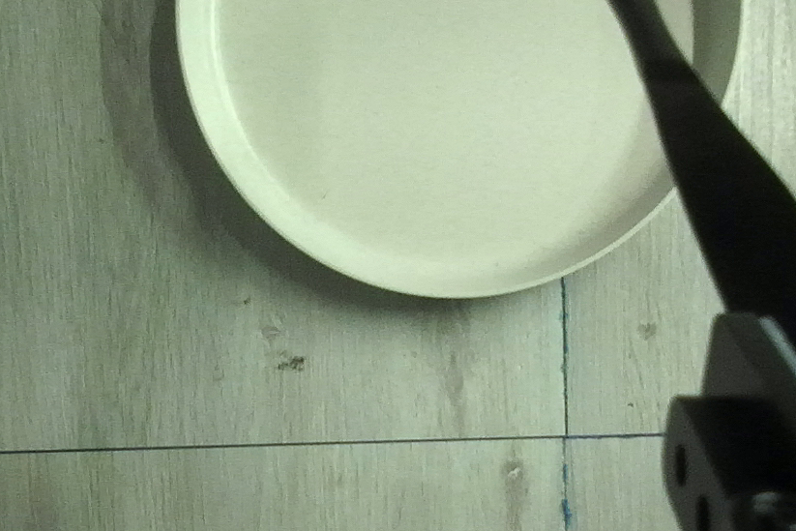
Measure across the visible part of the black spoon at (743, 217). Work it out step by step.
Actual size ≈ 1.7 cm
Edge pixels: (698, 241), (790, 193)
Size in pixels = √((790 − 698)² + (241 − 193)²) = 104 px
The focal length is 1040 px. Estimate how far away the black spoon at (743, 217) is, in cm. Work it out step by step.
Depth = focal length × actual size / size in pixels = 1040 × 1.7 / 104 = 17.0 cm
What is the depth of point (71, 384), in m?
0.509
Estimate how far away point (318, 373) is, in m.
0.502
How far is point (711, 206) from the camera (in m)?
0.169
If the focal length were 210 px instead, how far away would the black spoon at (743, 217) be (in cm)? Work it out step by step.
Depth = focal length × actual size / size in pixels = 210 × 1.7 / 104 = 3.4 cm
